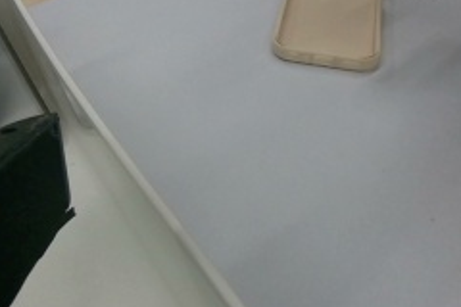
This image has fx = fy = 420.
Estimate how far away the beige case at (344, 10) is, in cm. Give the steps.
Physical span ≈ 8.1 cm
Edges: (286, 6), (379, 13)
Span in the image = √((379 - 286)² + (13 - 6)²) = 93 px
Distance from the camera = focal length × physical span / span in the image = 420 × 8.1 / 93 = 36.6 cm
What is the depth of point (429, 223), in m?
0.224
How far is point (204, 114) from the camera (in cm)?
28.5
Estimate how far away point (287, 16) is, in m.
0.362
